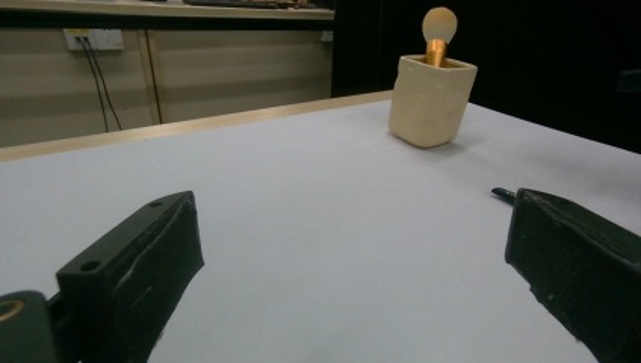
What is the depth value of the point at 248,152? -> 39.9 centimeters
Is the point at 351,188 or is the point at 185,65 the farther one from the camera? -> the point at 185,65
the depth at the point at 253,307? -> 20.9 centimeters
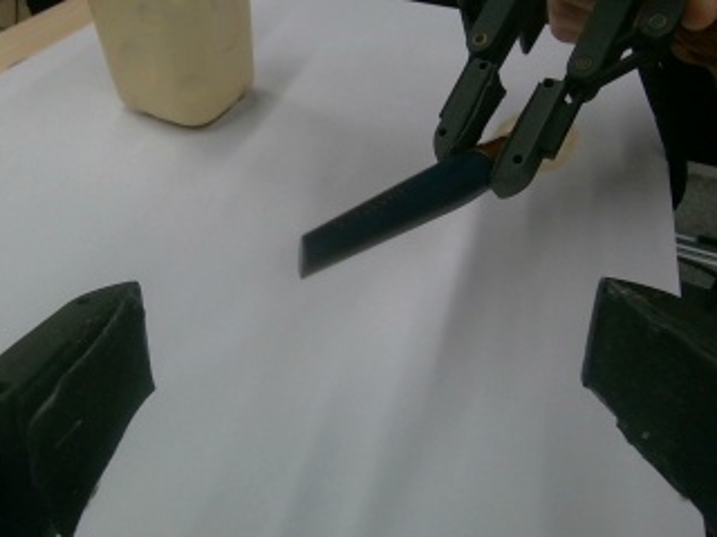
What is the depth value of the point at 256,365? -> 21.7 centimeters
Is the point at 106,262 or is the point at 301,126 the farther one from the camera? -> the point at 301,126
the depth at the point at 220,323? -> 23.0 centimeters
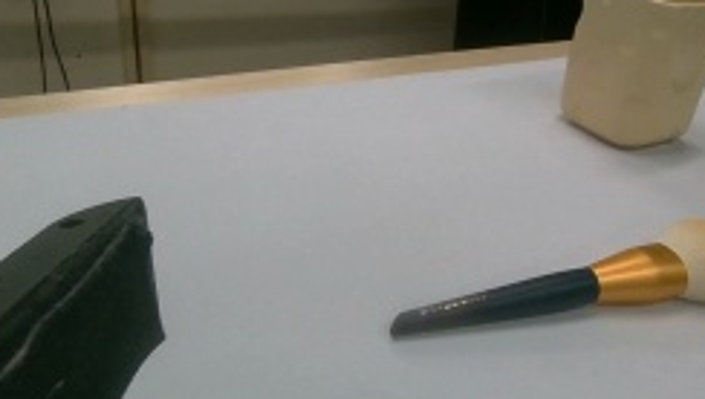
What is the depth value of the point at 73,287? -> 7.4 centimeters
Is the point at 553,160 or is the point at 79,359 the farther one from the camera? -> the point at 553,160
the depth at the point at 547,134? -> 46.1 centimeters
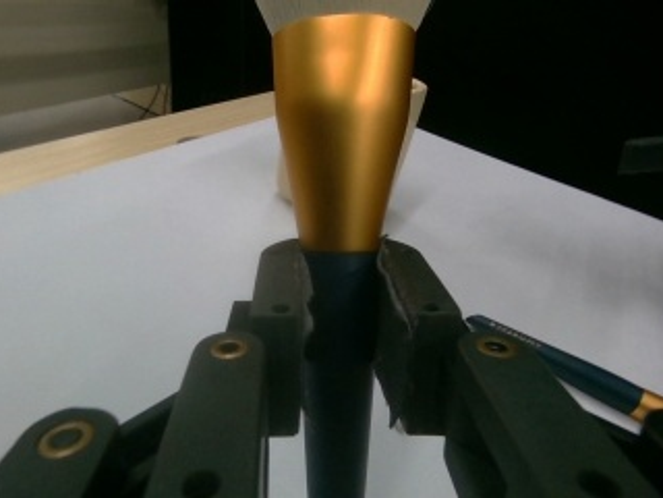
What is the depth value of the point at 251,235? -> 32.4 centimeters
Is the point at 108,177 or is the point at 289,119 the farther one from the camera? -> the point at 108,177
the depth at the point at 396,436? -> 21.9 centimeters
